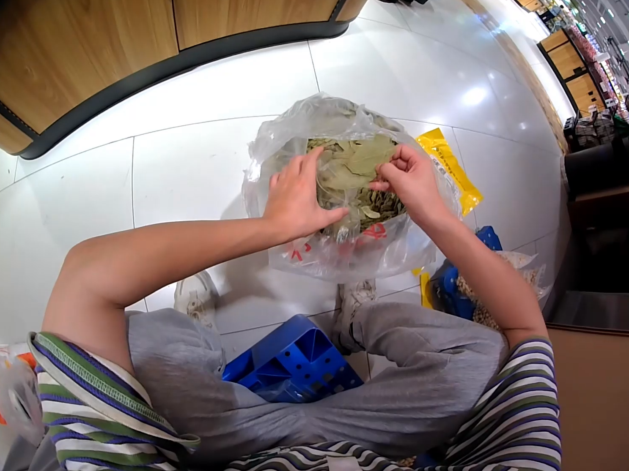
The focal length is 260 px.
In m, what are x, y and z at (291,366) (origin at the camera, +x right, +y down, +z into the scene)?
(-0.052, 0.289, 0.522)

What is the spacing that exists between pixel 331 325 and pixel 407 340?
320 millimetres

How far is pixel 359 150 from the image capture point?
0.35 meters

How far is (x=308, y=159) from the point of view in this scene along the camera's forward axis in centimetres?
36.2

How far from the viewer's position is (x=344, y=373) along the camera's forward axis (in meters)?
0.57

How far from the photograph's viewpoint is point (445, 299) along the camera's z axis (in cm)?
74.7

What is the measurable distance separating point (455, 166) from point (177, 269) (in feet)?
3.12

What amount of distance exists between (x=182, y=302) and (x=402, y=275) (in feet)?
2.09

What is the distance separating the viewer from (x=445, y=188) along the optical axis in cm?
80.9

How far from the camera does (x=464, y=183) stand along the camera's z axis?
84.8 cm

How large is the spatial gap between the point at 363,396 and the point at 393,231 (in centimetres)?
38.0

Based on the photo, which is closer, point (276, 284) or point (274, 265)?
point (274, 265)

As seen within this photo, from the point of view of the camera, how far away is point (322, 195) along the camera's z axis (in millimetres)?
411

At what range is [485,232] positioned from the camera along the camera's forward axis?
819 mm

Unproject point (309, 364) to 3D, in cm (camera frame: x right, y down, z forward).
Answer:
(-1.2, 29.0, 53.5)

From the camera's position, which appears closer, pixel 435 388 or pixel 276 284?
pixel 435 388

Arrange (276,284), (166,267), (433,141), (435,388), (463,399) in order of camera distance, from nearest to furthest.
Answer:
(166,267)
(463,399)
(435,388)
(276,284)
(433,141)

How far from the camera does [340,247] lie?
0.53m

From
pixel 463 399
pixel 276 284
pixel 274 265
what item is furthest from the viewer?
pixel 276 284

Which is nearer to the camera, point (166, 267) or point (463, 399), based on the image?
point (166, 267)

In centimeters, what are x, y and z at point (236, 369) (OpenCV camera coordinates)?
(-21.0, 35.1, 59.9)

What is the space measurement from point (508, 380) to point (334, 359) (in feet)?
1.33

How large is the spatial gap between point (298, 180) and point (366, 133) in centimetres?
19.8
